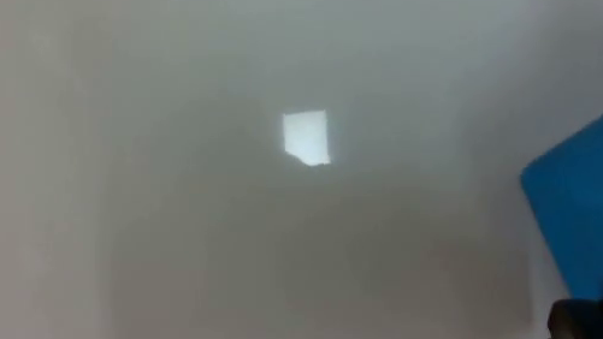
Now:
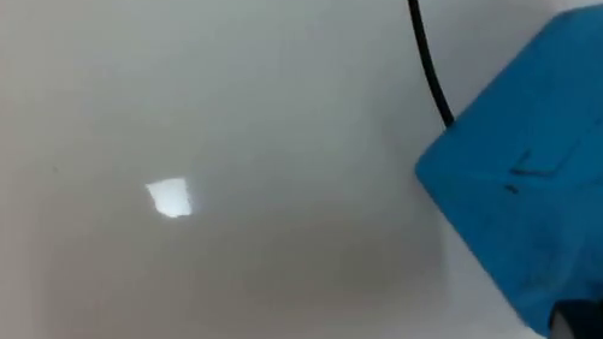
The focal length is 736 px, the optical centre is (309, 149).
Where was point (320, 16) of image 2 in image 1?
out of view
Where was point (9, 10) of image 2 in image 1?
out of view
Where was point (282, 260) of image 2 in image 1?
out of view
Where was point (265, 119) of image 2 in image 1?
out of view
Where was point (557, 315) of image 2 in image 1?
on the gripper
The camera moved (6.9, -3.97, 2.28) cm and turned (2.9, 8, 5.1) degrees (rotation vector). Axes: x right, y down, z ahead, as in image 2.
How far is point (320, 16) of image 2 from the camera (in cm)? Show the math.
Match in image 1: out of view, so can't triangulate
Depth by eye ≈ 14.6 cm
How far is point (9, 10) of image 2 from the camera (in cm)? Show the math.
Match in image 1: out of view, so can't triangulate
Depth by eye ≈ 12.0 cm
